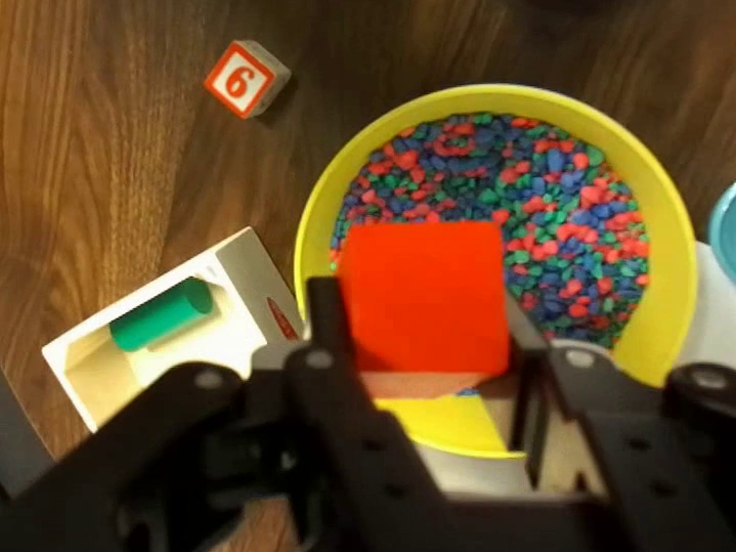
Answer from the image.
[request] To find the green cylinder seen at (177, 308) in the image after spotting the orange block seen at (419, 267), should I look right or left? Answer in JSON.
[reply] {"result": "left"}
[request] Is it false that the green cylinder seen at (177, 308) sits left of the photo's centre? Answer in JSON.
[reply] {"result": "no"}
[request] If this photo were flipped left-to-right, would the orange block seen at (419, 267) be to the right or left of the red-framed number cube seen at (246, 80)? Answer in JSON.
[reply] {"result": "left"}
[request] If you swept your gaze across the photo from one side edge to the other, which edge, right or left, should you start from to reach the red-framed number cube seen at (246, 80) as late as possible? Answer in JSON.
[reply] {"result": "right"}
